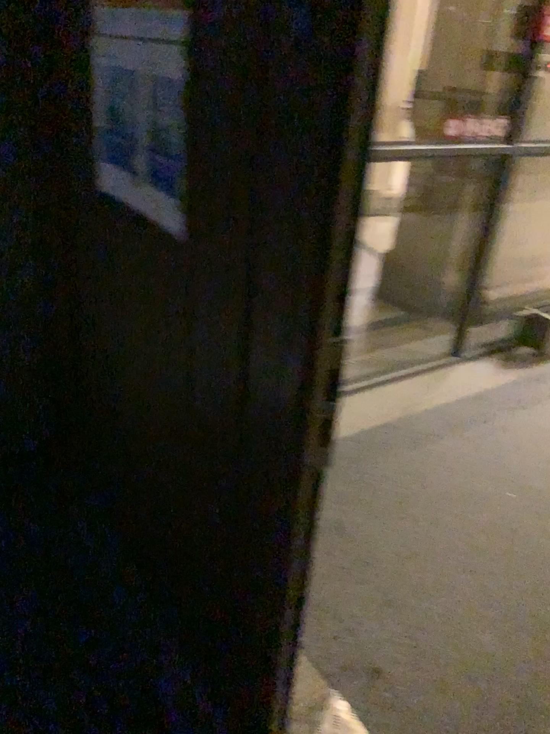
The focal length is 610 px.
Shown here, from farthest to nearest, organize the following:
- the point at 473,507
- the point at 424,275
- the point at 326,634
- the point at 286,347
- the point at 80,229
the point at 424,275 > the point at 473,507 > the point at 326,634 > the point at 80,229 > the point at 286,347

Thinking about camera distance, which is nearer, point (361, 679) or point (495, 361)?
point (361, 679)

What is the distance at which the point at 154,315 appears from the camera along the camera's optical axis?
125cm

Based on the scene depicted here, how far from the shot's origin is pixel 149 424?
1398mm

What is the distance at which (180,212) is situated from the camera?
1.03 meters

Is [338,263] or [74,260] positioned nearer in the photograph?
[338,263]

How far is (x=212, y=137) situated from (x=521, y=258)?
11.4 feet

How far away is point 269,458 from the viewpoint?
0.95 metres

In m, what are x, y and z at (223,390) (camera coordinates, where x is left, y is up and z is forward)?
(0.08, -0.05, 1.02)

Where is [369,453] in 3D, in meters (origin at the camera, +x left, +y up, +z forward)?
(-0.40, -0.39, 2.55)

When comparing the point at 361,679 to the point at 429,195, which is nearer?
the point at 361,679

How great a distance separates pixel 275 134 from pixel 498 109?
3.16 m

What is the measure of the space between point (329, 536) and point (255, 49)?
168 cm

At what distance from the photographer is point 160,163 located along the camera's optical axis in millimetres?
1101

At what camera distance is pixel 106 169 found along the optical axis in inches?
51.4

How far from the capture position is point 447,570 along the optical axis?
2004 mm

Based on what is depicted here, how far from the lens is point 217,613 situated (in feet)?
4.19

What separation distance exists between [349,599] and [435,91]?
3080mm

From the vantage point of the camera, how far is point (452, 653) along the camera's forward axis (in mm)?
1729

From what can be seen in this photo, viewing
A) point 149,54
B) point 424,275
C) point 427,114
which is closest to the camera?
point 149,54

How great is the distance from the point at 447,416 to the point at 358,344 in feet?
2.56

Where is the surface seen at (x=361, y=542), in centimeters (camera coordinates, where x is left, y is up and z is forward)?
(-30, -63, 209)

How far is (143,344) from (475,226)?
9.84 ft
